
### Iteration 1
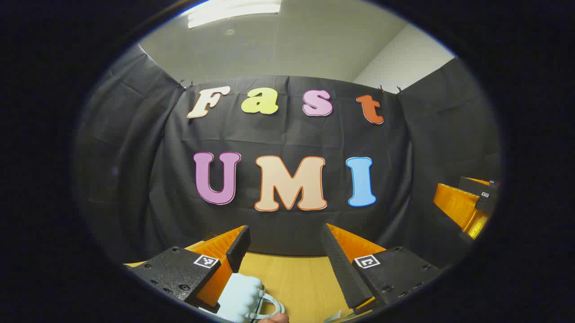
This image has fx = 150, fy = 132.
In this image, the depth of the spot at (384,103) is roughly 71.8 cm.

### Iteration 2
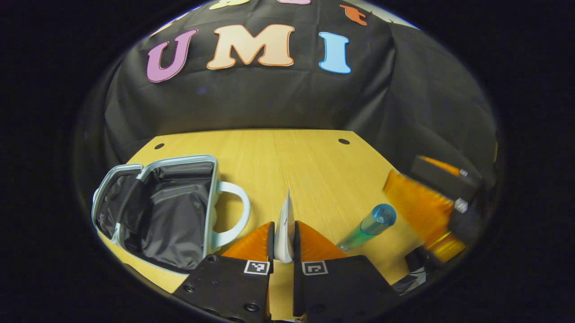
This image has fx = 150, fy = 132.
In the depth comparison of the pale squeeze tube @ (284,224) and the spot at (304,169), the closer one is the pale squeeze tube @ (284,224).
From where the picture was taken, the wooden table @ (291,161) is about 45.3 cm away.
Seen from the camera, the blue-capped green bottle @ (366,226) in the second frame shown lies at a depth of 15.0 cm.
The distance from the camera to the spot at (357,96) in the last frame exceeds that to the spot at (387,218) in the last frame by 49.0 cm.
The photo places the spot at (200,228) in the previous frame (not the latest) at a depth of 61.5 cm.
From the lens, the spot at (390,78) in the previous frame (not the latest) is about 118.2 cm away.
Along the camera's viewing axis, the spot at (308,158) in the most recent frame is 47.6 cm out.
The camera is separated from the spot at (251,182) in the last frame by 35.9 cm.
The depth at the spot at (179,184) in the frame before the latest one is 63.6 cm.
